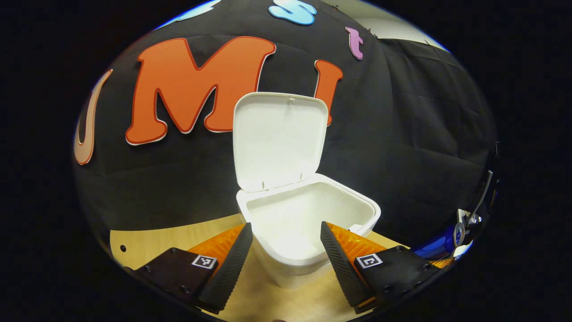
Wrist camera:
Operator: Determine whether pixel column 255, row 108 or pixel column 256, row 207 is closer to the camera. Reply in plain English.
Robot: Out of pixel column 255, row 108 and pixel column 256, row 207, closest to the camera is pixel column 255, row 108.
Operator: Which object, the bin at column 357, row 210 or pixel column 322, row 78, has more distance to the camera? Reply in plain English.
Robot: Given the bin at column 357, row 210 and pixel column 322, row 78, the farther one from the lens is pixel column 322, row 78.
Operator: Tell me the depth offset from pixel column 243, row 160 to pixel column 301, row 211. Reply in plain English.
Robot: Pixel column 301, row 211 sits deeper in the scene than pixel column 243, row 160, by 10.6cm.
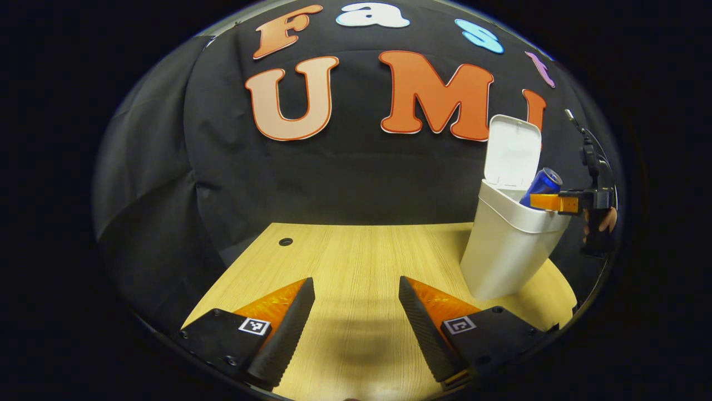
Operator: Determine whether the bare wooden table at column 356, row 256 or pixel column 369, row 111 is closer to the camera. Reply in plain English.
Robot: Out of the bare wooden table at column 356, row 256 and pixel column 369, row 111, closest to the camera is pixel column 369, row 111.
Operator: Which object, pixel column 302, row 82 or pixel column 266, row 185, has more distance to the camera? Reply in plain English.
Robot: Given pixel column 302, row 82 and pixel column 266, row 185, the farther one from the lens is pixel column 266, row 185.
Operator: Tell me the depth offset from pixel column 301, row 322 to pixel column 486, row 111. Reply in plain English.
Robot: Pixel column 486, row 111 sits deeper in the scene than pixel column 301, row 322, by 27.5cm.
